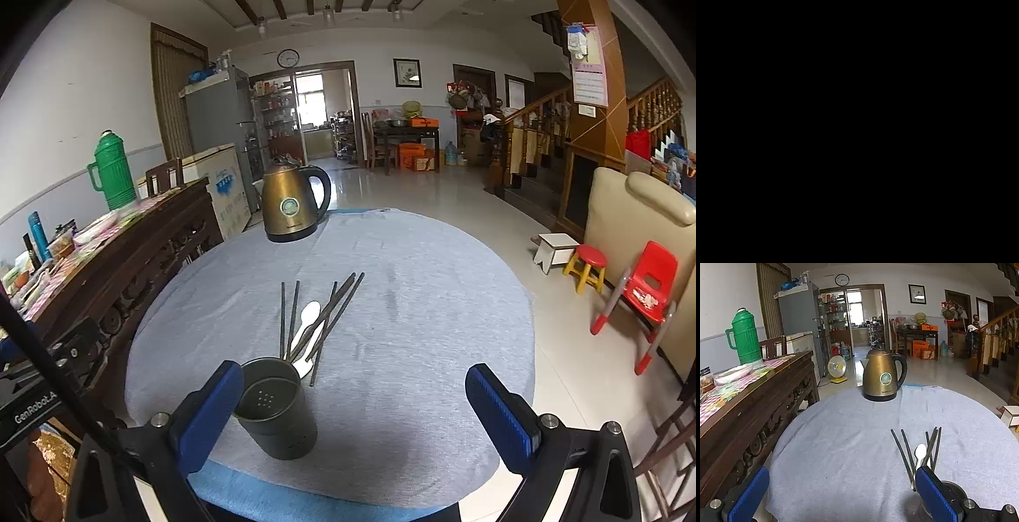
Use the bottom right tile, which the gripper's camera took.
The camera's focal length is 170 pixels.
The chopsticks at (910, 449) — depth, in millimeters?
~454mm
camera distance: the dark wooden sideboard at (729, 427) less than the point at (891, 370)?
yes
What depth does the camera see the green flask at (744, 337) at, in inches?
~28.9in
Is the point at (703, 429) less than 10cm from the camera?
no
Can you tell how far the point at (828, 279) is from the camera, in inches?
~169.5in
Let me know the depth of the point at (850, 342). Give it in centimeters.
~490.8cm
